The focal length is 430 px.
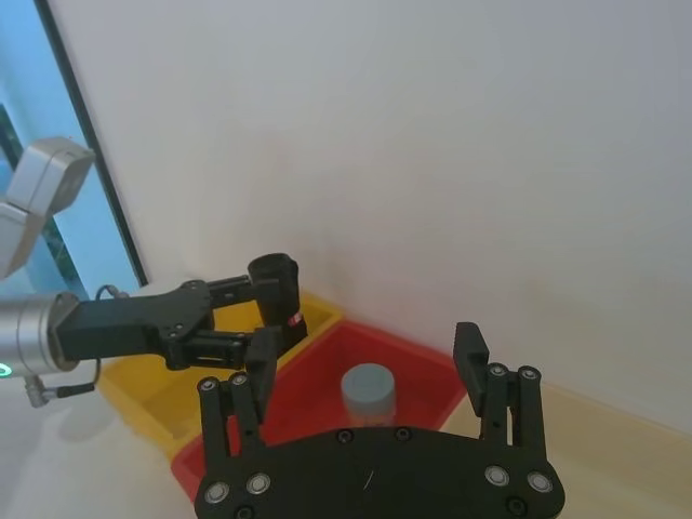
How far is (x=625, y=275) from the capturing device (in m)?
0.309

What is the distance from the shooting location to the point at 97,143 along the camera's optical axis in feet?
2.732

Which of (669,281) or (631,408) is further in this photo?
(631,408)

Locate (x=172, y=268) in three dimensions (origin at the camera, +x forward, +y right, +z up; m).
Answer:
(0.846, -0.350, -0.020)

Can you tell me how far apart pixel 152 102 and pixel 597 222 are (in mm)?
617

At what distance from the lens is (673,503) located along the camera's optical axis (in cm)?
33.3

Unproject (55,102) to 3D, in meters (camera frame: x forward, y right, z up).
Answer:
(1.006, -0.699, 0.375)

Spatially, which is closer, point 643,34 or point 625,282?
point 643,34

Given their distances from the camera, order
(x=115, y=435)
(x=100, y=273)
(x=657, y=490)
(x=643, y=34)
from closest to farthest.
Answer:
(x=643, y=34) < (x=657, y=490) < (x=115, y=435) < (x=100, y=273)

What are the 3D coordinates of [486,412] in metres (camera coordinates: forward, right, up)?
(0.138, 0.045, -0.050)

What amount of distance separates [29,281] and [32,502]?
200.9 cm

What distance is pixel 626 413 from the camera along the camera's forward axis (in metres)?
0.346

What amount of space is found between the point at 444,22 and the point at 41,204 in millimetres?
322

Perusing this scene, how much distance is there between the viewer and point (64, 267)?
208.4 centimetres

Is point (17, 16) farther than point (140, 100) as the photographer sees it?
Yes

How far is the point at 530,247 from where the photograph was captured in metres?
0.350

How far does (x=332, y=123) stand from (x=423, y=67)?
117 mm

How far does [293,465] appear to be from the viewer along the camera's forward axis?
10.7 centimetres

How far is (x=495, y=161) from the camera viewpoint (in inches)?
13.29

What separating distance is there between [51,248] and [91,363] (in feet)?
5.983

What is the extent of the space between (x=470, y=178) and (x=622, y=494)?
29.4 centimetres

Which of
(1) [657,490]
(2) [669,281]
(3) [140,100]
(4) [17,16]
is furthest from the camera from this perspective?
(4) [17,16]

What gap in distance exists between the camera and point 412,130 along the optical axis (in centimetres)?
37.5
